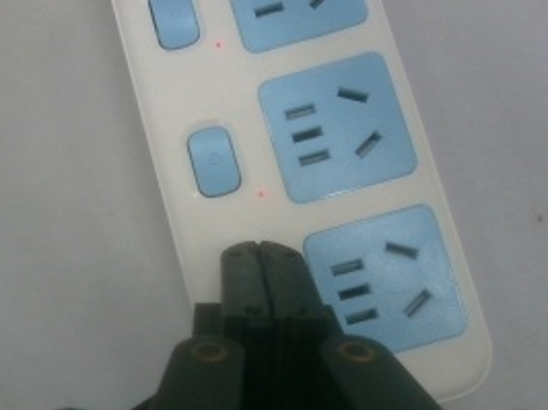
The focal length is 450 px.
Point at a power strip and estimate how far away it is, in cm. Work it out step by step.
Pixel: (338, 145)
Edges: (172, 230), (430, 157)
Span in pixels = √((430 - 172)² + (230 - 157)²) = 268 px
True span ≈ 6.7 cm
Distance = focal length · true span / span in pixels = 450 · 6.7 / 268 = 11.2 cm
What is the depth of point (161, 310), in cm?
14.3
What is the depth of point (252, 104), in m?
0.12
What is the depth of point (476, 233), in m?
0.14
